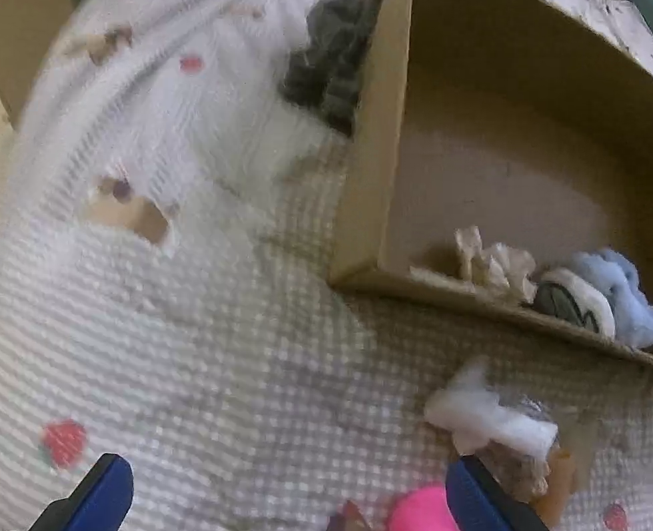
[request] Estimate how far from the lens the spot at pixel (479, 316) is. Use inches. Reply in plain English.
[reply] The photo places the spot at pixel (479, 316) at a depth of 8.4 inches.
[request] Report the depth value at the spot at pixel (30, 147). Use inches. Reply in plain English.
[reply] The distance between the lens and the spot at pixel (30, 147) is 10.6 inches.
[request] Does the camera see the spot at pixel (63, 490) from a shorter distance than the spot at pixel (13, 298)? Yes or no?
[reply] Yes.
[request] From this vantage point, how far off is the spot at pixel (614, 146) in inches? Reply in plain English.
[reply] Seen from the camera, the spot at pixel (614, 146) lies at a depth of 11.1 inches.
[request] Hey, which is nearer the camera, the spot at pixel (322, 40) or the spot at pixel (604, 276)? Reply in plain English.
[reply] The spot at pixel (322, 40) and the spot at pixel (604, 276) differ in depth, and the closer of them is the spot at pixel (604, 276).
